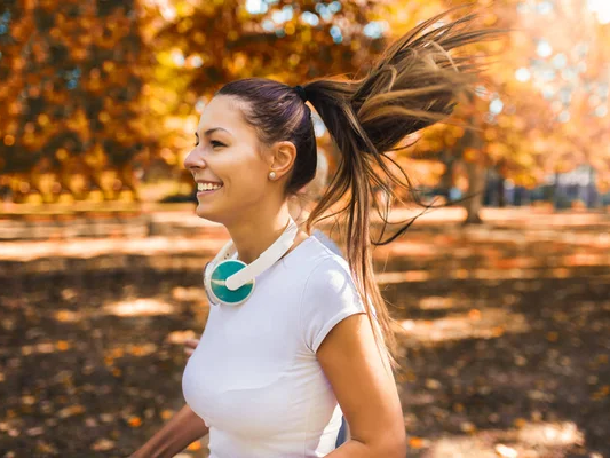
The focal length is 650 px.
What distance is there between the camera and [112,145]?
527 inches

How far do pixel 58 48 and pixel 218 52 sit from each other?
310 cm

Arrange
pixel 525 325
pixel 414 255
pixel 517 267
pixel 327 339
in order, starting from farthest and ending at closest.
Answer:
pixel 414 255 > pixel 517 267 > pixel 525 325 > pixel 327 339

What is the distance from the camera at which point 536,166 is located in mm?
25726

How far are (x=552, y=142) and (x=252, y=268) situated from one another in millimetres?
21366

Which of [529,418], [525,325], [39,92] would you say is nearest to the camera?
[529,418]

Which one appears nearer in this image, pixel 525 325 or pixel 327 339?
pixel 327 339

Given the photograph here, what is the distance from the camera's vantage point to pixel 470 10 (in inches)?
69.2

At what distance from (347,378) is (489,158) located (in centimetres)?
2064

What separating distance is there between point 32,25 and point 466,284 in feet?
28.3

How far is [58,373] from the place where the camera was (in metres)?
6.35

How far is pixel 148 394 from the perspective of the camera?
5.74 m

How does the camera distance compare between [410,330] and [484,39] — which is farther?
[410,330]

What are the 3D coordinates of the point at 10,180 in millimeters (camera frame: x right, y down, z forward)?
(-5945, -983, 13337)

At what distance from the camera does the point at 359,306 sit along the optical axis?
1465 mm

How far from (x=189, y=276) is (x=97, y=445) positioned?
8.48 meters

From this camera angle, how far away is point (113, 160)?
44.1 ft

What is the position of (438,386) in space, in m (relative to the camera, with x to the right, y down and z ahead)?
(1.23, 1.45, 5.97)

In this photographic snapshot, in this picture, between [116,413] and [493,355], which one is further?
[493,355]

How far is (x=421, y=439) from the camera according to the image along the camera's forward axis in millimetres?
4736

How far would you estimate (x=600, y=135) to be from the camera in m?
22.3

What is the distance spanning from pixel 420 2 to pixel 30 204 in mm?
44623

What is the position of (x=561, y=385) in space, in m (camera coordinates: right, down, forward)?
(2.37, 1.44, 5.98)
